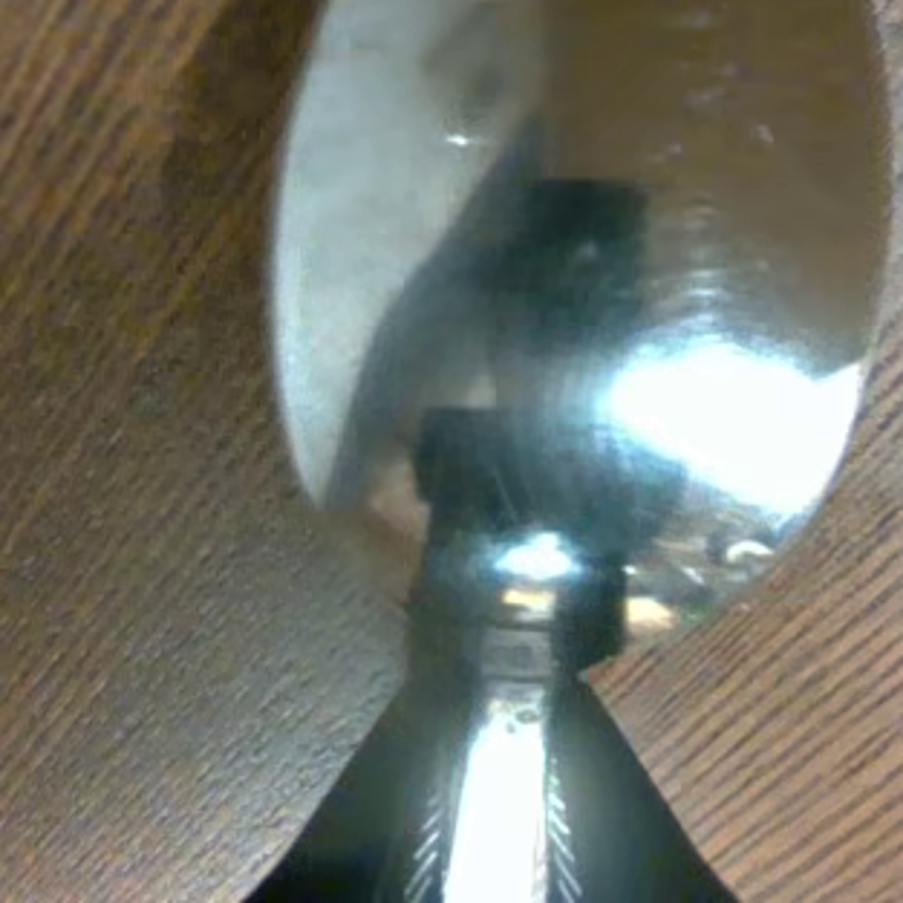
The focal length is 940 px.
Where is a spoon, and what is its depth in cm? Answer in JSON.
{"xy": [584, 240], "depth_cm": 7.0}
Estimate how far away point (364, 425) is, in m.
0.076
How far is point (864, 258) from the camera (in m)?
0.072
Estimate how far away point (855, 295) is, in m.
0.072
